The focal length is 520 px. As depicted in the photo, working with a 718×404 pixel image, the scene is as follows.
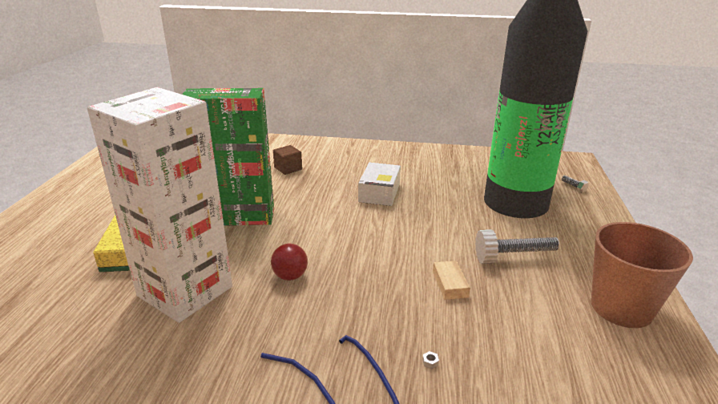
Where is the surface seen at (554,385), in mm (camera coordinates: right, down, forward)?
(167, 157, 441)

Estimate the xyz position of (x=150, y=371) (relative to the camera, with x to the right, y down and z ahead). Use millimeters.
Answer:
(-182, 148, 451)

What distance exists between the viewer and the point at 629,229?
525mm

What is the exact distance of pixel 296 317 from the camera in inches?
20.19

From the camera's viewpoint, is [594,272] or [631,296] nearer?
[631,296]

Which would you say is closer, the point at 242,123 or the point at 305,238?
the point at 242,123

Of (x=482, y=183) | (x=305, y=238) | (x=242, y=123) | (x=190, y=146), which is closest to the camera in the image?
(x=190, y=146)

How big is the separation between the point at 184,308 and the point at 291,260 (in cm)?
11.4

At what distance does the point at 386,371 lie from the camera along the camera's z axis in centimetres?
45.3

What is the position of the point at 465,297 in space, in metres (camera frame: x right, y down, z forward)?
(0.111, 0.100, 0.539)

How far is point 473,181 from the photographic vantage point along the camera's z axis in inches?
30.34

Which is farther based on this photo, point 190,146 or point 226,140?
point 226,140

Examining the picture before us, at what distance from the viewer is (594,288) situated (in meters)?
0.517

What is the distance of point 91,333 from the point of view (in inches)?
19.36

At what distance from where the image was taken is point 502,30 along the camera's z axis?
0.992 metres

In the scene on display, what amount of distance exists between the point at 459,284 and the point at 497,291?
0.147ft

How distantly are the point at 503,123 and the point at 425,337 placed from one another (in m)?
0.295

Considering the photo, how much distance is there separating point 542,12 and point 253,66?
2.239 ft

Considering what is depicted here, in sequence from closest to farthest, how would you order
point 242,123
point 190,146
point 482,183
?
point 190,146
point 242,123
point 482,183

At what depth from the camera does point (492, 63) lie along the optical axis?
1.025 metres

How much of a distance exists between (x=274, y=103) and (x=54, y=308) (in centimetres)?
70.0

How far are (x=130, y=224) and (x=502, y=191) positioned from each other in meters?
0.446

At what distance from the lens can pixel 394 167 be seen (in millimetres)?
741
